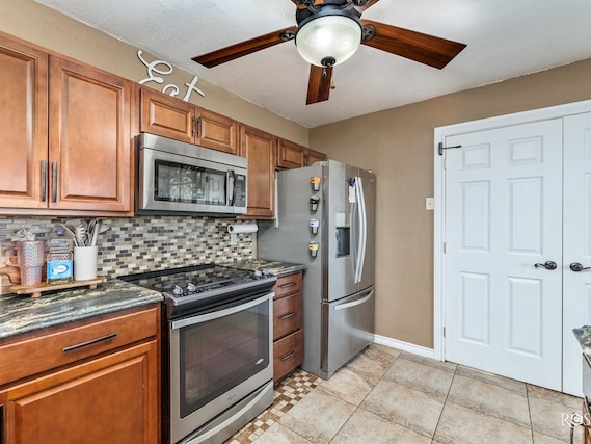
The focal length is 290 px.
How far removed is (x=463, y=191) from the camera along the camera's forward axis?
8.69 feet

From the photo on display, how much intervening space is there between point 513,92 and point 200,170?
256 cm

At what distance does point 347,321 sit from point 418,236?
108 cm

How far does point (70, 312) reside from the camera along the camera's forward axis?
118cm

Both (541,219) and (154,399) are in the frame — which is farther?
(541,219)

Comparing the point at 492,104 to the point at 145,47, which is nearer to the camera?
the point at 145,47

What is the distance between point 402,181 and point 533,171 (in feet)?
3.29

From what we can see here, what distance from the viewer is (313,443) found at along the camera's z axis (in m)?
1.72

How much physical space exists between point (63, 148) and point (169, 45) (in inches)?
40.9

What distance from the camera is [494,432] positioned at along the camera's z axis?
6.09 feet

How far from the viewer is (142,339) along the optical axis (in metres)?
1.42

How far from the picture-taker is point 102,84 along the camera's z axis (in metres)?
1.54

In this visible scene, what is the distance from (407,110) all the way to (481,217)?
1.23 metres

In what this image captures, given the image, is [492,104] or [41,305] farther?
[492,104]

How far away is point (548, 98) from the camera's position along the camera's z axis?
2326mm

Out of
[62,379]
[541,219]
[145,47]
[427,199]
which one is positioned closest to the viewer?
[62,379]

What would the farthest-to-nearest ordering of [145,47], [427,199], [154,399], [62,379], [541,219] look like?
[427,199]
[541,219]
[145,47]
[154,399]
[62,379]

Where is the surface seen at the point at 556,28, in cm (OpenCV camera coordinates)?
(158, -117, 184)

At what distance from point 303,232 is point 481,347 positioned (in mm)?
1829

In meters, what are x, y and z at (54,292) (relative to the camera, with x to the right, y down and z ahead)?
(-1.24, 0.36, 1.46)

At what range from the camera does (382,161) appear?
10.2 ft

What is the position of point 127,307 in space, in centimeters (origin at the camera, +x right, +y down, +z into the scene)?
(-79, 40, 134)

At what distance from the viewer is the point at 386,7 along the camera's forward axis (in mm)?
1610
